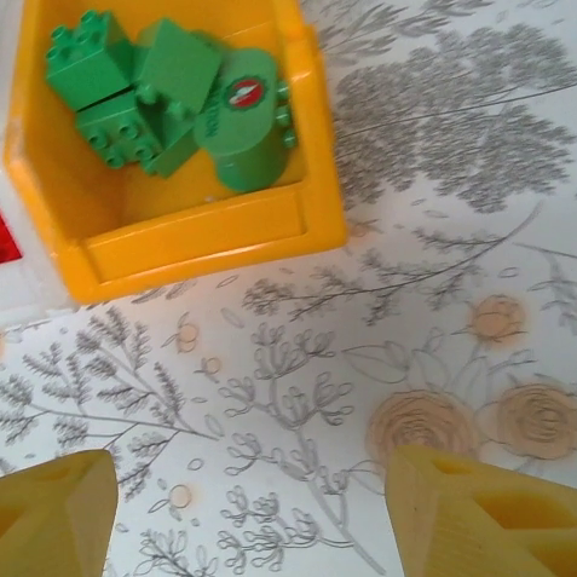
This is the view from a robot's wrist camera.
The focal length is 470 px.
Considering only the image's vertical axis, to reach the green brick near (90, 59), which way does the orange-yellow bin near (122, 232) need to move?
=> Up
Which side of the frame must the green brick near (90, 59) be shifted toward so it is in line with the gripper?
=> Right
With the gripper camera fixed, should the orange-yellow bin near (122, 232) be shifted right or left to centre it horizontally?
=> Right
